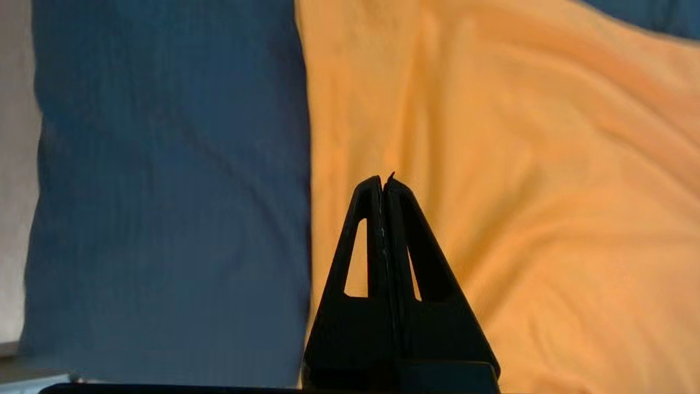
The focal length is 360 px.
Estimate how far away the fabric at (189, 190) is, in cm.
19.2
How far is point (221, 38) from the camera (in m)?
0.190
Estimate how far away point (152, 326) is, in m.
0.200
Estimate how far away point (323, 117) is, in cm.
20.4
